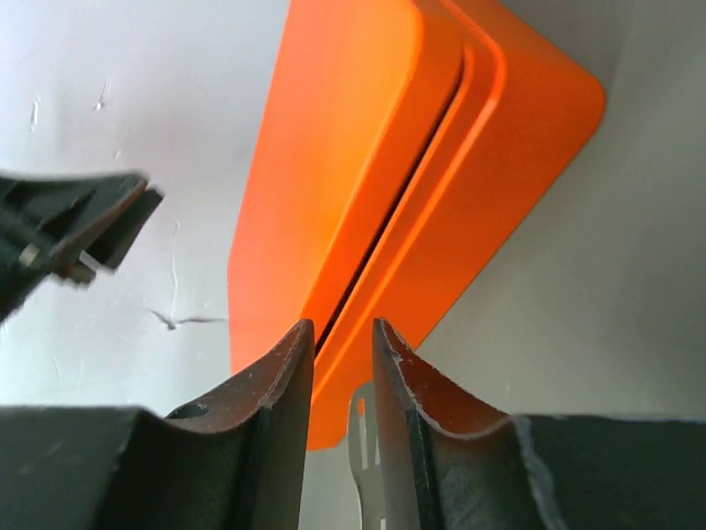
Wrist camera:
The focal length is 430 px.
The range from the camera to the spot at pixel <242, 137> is 51.0 centimeters.
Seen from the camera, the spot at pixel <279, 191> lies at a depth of 26.5 centimeters.
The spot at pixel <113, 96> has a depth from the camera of 44.8 centimeters.
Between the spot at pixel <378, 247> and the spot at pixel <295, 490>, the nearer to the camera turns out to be the spot at pixel <295, 490>.
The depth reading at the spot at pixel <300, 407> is 10.4 centimeters.
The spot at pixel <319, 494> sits 37.7 centimeters from the camera.
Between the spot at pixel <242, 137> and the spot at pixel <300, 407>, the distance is 46.4 centimeters.
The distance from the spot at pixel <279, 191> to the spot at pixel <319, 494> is 27.0 centimeters.
